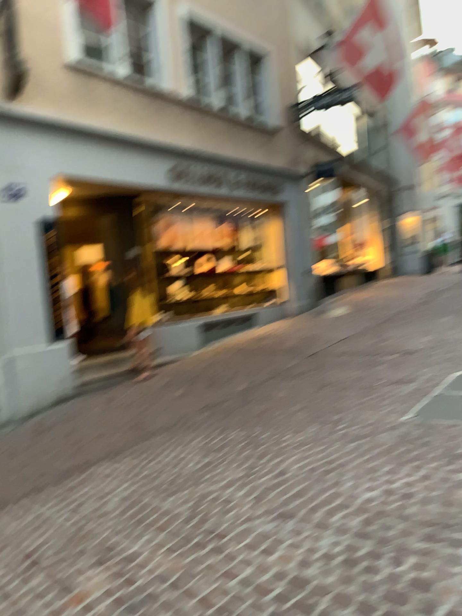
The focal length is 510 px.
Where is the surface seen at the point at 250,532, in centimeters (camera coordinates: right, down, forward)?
(11, 122, 272)

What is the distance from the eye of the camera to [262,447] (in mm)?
3959

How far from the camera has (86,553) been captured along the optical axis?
2.89 metres

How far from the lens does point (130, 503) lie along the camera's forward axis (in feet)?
11.4

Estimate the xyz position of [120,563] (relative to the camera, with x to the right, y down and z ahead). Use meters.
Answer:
(-0.58, 1.38, 2.70)

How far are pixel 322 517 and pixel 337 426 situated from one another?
1411 millimetres

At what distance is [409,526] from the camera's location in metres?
2.45

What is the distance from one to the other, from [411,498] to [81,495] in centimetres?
235

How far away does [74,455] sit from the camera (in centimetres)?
482

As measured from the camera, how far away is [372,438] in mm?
3643

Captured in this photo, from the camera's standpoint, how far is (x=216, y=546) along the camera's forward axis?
104 inches

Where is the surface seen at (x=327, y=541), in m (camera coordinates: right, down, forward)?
(0.47, 1.16, 2.47)

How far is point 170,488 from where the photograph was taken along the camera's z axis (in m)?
3.57

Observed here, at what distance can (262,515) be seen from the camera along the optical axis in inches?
113
